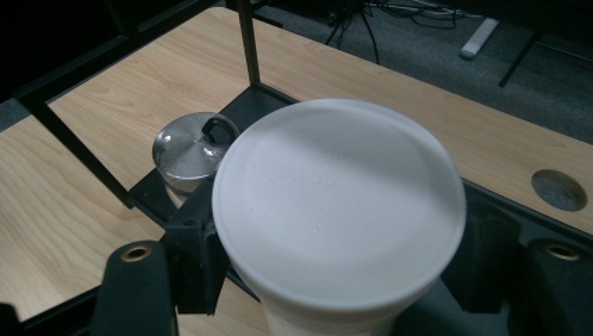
**Question:** Please identify which of point (590, 140) and point (560, 144) is nearest the camera.
**Answer:** point (560, 144)

**Question:** Give me the range from the camera to point (77, 156). A rough figure will do.
**Answer:** approx. 212 mm

**Question:** How far away from the viewer does point (294, 41) sit? A rough figure will do.
**Answer:** approx. 438 mm

**Question:** What is the distance between the camera and point (104, 195)? A rough figure will do.
**Answer:** approx. 286 mm

**Question:** How far back from the lens is point (193, 84)? A rough figure will do.
**Answer:** approx. 380 mm

**Question:** what depth is point (477, 289) at
A rough figure will do.
**Answer:** approx. 71 mm

**Question:** Measure point (590, 140) to point (294, 41), straight line. A rough figure will do.
**Answer:** approx. 1359 mm

